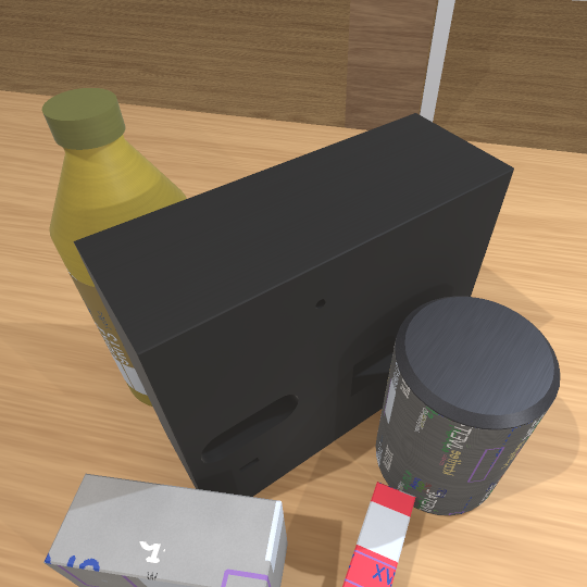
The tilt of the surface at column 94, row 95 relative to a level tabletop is 0 deg.
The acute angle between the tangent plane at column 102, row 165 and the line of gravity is 27 deg.
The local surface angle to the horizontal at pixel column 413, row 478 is 90 deg.
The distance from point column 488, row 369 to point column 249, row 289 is 11 cm.
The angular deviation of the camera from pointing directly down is 43 deg.
